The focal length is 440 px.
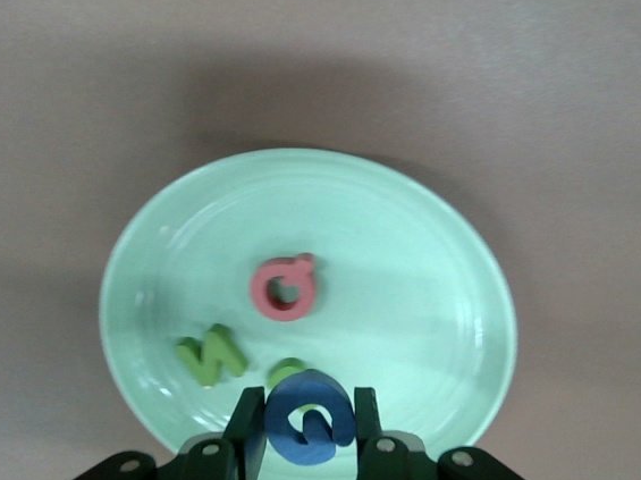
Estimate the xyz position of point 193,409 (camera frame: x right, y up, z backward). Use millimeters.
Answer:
(-72, -96, -247)

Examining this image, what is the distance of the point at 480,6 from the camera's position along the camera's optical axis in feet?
0.567

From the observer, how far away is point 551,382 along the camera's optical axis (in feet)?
0.751

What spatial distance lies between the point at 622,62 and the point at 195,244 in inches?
7.95

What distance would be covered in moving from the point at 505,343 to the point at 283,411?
0.364 ft

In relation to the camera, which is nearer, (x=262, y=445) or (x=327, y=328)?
(x=262, y=445)

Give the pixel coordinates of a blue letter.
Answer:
(306, 415)

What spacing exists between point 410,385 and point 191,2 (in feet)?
0.687

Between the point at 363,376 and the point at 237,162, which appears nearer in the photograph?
the point at 237,162

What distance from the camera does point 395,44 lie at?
18.1 centimetres

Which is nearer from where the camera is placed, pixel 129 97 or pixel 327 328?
pixel 129 97

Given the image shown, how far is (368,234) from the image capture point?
0.678ft

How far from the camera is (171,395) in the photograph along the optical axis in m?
0.242

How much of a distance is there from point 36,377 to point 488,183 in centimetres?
27.6

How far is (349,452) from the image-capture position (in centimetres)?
24.9

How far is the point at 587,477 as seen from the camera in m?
0.248

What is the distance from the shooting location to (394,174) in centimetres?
17.5

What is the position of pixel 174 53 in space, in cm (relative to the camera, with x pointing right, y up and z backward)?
(-6.3, 8.0, -19.2)
